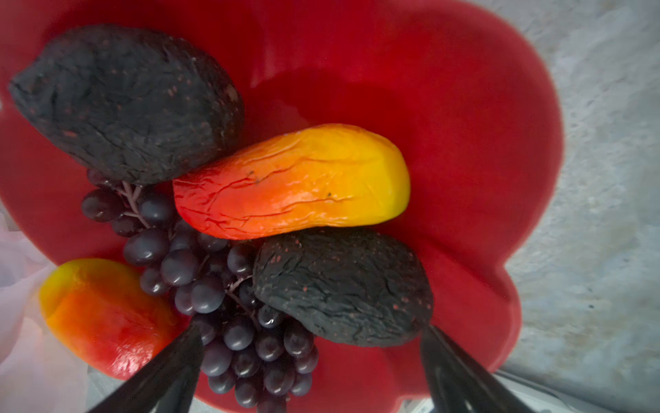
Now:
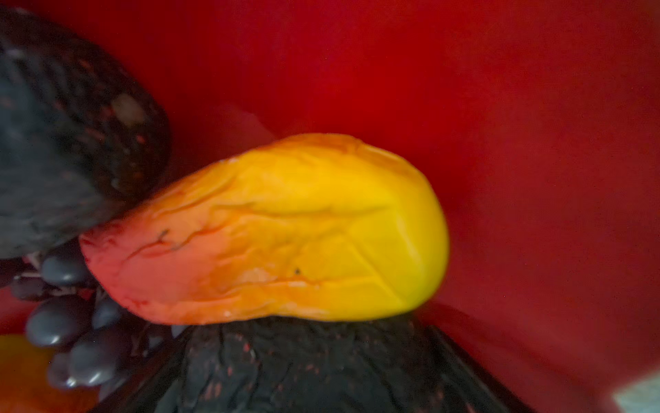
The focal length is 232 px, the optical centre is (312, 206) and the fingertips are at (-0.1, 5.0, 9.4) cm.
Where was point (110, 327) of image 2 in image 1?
[184, 250]
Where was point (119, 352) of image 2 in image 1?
[192, 266]
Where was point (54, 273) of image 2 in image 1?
[148, 211]
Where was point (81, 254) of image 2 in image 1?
[172, 195]
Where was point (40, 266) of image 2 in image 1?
[138, 207]
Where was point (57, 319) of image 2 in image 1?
[150, 242]
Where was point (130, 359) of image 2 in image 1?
[198, 274]
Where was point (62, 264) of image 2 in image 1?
[153, 206]
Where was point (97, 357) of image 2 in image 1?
[179, 266]
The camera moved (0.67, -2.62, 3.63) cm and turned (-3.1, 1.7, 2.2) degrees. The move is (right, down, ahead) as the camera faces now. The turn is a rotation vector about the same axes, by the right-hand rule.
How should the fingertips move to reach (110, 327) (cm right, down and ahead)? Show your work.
In image 1: (184, 250)
Lens distortion: small
With the camera's turn undone = (184, 250) rotated by (3.1, -1.7, -2.2) degrees = (178, 243)
Parallax in y = 243 - 327 = -84 px
Pixels from centre = 243 - 206 = 37 px
Depth = (focal length · move down - pixels from centre · move ahead) / parallax = (232 · (-2.62) - 37 · 3.63) / (-84) = (-607.84 - 134.31) / (-84) = -742.15 / (-84) = 8.8 cm
Right of the camera ≈ -7.7 cm
Down from the camera ≈ 4.3 cm
Offset = (right, down, depth) - fingertips = (-7.7, 4.3, 8.8) - (-0.1, 5.0, 9.4) = (-7.6, -0.7, -0.6) cm
Between the fingers? no
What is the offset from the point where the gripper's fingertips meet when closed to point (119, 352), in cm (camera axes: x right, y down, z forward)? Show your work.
In image 1: (192, 266)
Lens distortion: small
With the camera's turn undone = (192, 266) rotated by (3.1, -1.7, -2.2) degrees = (187, 258)
Parallax in y = 258 - 352 = -94 px
Pixels from centre = 258 - 206 = 52 px
Depth = (focal length · move down - pixels from centre · move ahead) / parallax = (232 · (-2.62) - 52 · 3.63) / (-94) = (-607.84 - 188.76) / (-94) = -796.6 / (-94) = 8.5 cm
Right of the camera ≈ -7.1 cm
Down from the camera ≈ 5.0 cm
Offset = (right, down, depth) - fingertips = (-7.1, 5.0, 8.5) - (-0.1, 5.0, 9.4) = (-7.0, 0.0, -0.9) cm
Between the fingers? no
